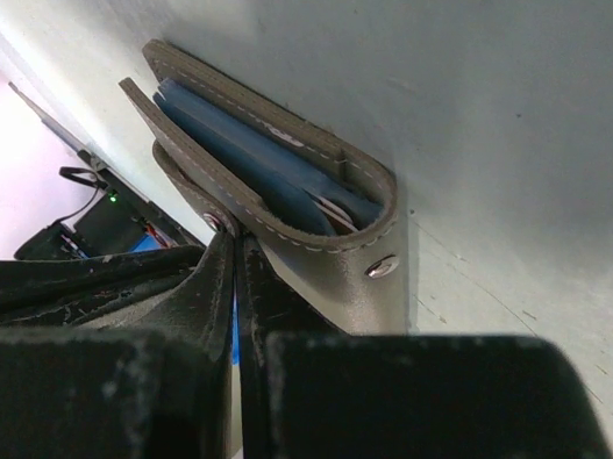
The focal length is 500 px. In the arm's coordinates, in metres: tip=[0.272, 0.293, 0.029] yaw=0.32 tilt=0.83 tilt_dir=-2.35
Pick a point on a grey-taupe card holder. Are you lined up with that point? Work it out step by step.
Grey-taupe card holder: pixel (346, 270)
Spot straight below the gripper: (275, 202)
Offset right in the picture ≈ 0.027 m
Offset up in the picture ≈ 0.053 m (as if seen from straight overhead; perspective puts the point's pixel below the landing spot)
Picture right, in the arm's axes = (cos(yaw), sin(yaw)) = (cos(0.32), sin(0.32)) = (0.949, 0.315)
Picture up, in the arm's axes = (-sin(yaw), cos(yaw)) = (-0.315, 0.949)
Move = offset right · picture right + offset up · picture up = 0.027 · (0.949, 0.315) + 0.053 · (-0.315, 0.949) = (0.009, 0.059) m
New position = tip + move = (0.272, 0.293) + (0.009, 0.059) = (0.281, 0.352) m
Length of the move = √(0.009² + 0.059²) = 0.060 m
Lined up (within 0.02 m)? 0.060 ≥ 0.02, so no
